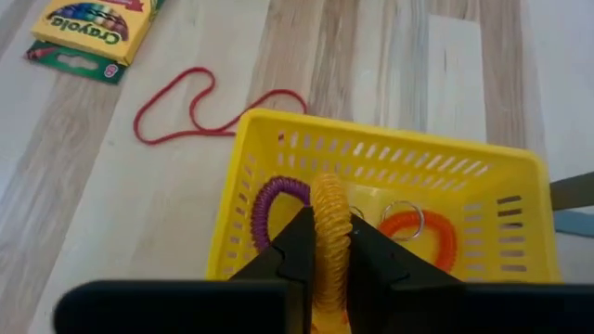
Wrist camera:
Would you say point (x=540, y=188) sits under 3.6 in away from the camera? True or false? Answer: false
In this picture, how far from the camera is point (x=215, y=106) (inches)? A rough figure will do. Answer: I'd say 8 in.
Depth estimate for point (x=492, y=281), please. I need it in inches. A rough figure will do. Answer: Its depth is about 6 in.
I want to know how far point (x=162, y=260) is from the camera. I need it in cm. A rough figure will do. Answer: 18 cm.
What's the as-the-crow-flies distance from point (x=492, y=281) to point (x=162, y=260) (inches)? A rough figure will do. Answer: Roughly 7 in in a straight line.
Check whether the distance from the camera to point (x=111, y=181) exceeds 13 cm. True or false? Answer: true
